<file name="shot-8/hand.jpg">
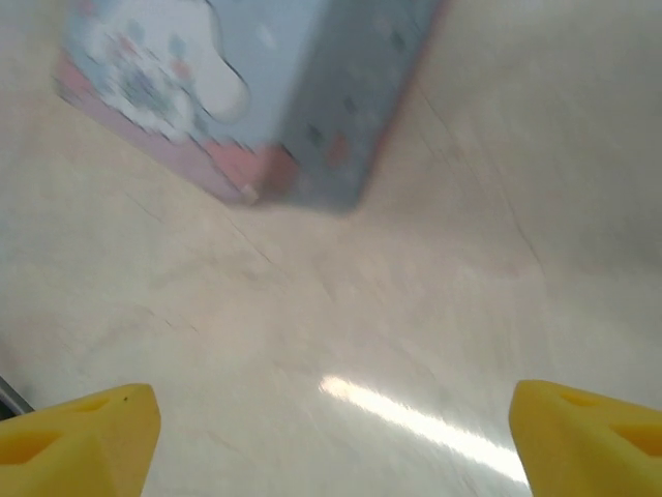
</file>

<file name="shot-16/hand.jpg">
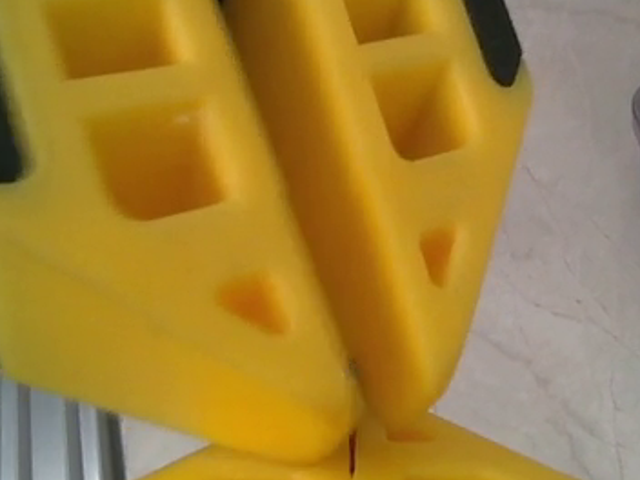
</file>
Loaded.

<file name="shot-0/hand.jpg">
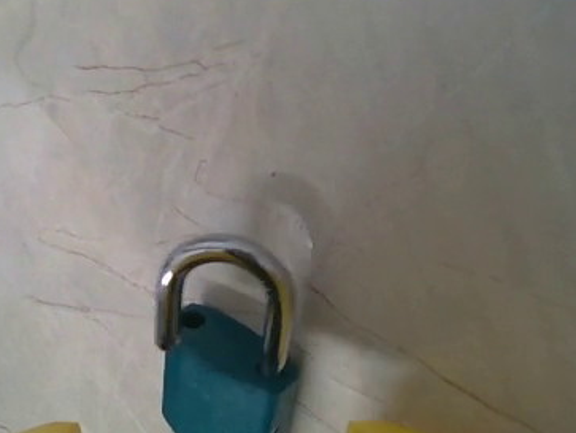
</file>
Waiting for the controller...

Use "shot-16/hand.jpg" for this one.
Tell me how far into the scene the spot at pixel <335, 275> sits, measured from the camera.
~8.4 centimetres
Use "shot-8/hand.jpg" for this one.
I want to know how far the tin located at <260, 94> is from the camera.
~13.7 centimetres
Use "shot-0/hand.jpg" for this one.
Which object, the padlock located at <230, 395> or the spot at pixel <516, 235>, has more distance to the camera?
The padlock located at <230, 395>
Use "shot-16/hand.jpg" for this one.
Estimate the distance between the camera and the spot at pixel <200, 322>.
~6.1 centimetres
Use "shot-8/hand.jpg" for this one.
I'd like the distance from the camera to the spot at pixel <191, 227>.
~27.3 centimetres
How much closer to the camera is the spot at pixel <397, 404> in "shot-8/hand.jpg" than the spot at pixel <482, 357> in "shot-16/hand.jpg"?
14.4 centimetres
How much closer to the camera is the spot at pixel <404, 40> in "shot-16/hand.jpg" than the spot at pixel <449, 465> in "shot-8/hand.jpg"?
9.8 centimetres
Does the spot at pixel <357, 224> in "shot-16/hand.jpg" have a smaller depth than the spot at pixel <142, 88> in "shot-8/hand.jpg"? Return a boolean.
True
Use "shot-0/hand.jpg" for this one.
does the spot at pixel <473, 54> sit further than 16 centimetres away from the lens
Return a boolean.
False
